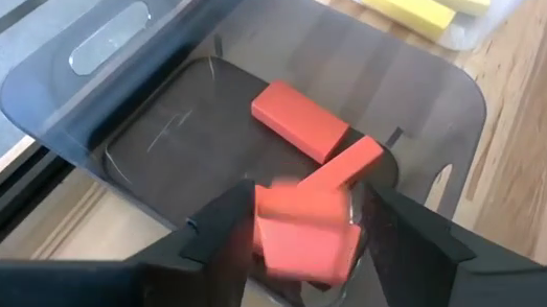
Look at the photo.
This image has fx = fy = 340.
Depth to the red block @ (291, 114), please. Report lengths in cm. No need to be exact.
23
